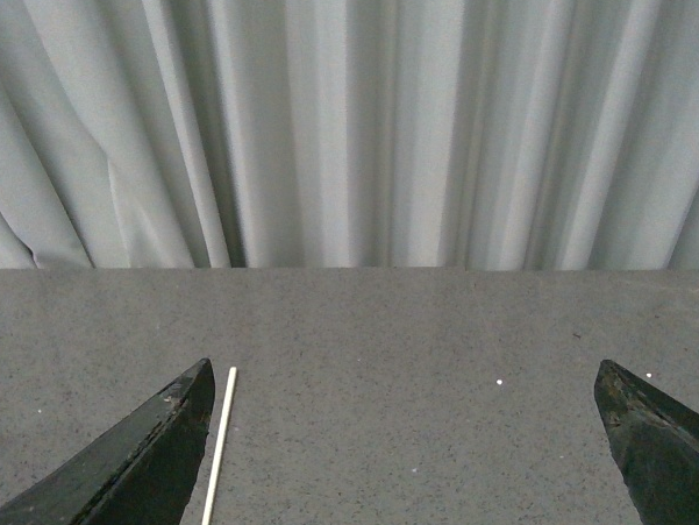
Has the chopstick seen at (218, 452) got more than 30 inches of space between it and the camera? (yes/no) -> No
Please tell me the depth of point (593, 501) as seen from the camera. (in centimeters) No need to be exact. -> 37
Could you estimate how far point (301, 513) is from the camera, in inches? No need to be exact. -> 14
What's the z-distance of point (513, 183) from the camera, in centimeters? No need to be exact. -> 63
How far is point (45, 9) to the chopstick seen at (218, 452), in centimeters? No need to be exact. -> 49
